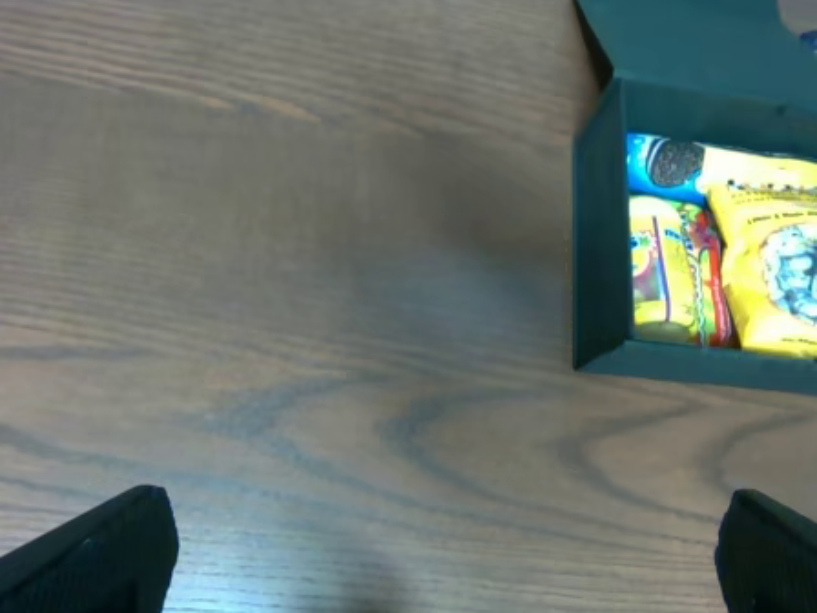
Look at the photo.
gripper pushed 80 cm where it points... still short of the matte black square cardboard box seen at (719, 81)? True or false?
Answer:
false
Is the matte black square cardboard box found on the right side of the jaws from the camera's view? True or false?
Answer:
true
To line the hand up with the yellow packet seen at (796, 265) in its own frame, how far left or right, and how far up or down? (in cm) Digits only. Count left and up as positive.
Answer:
(-22.8, -7.0)
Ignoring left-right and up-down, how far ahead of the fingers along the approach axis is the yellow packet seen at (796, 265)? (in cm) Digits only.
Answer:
28.2
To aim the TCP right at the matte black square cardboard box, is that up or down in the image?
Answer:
up
